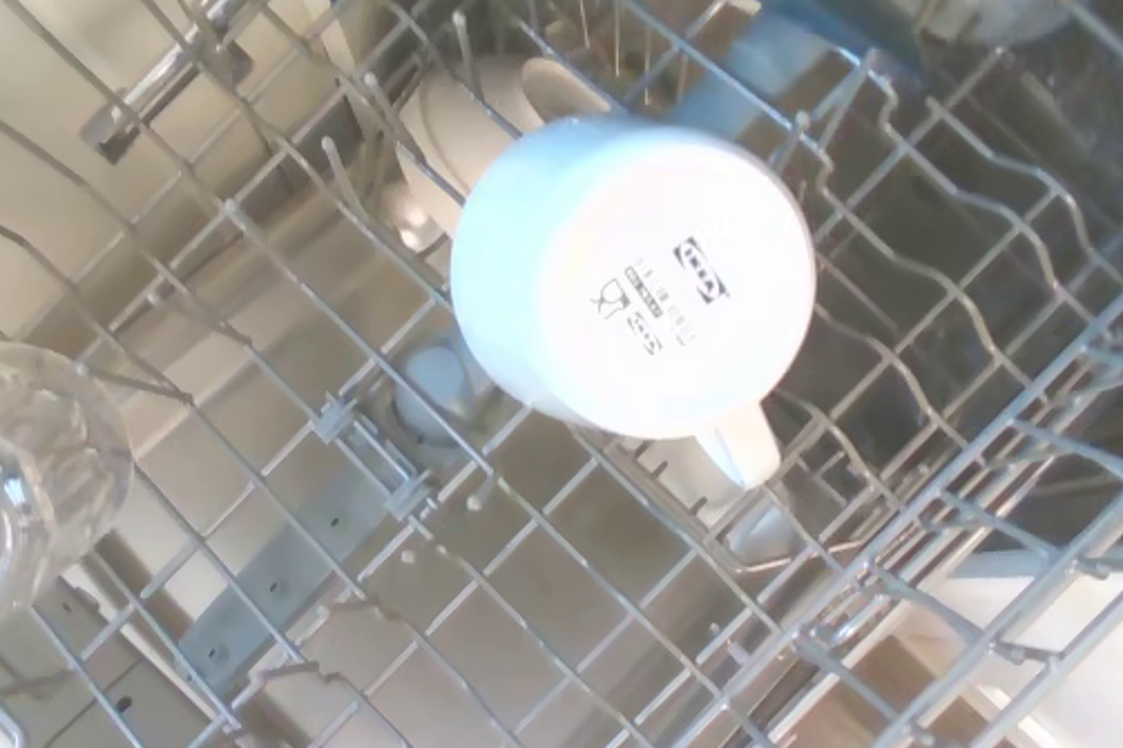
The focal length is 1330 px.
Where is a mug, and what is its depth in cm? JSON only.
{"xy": [635, 273], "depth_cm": 37.0}
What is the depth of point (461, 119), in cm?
71.5
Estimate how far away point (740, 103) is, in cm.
48.1
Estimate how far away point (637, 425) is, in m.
0.382
